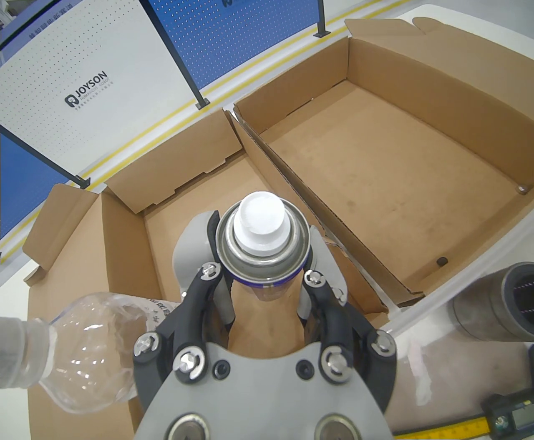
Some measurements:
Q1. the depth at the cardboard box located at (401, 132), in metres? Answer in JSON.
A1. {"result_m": 0.264}

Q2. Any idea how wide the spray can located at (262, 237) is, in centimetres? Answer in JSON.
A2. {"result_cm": 5.0}

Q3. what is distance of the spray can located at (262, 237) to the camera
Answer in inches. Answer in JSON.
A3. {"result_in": 3.4}

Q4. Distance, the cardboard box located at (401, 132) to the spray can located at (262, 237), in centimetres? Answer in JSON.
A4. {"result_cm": 29.4}

